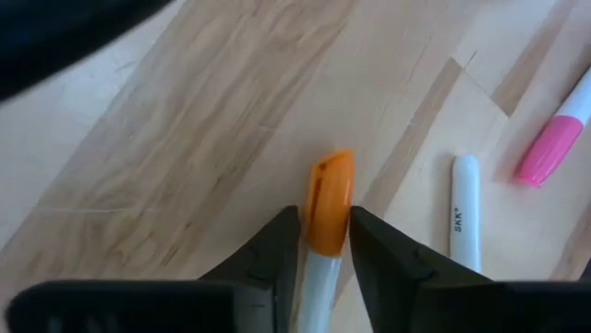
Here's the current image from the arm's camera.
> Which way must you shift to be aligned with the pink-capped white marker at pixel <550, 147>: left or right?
Looks like right.
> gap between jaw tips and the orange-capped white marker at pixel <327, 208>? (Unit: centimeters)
Around 1.6 cm to the orange-capped white marker at pixel <327, 208>.
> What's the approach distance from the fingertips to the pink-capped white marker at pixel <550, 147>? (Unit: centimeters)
3.0 cm forward.
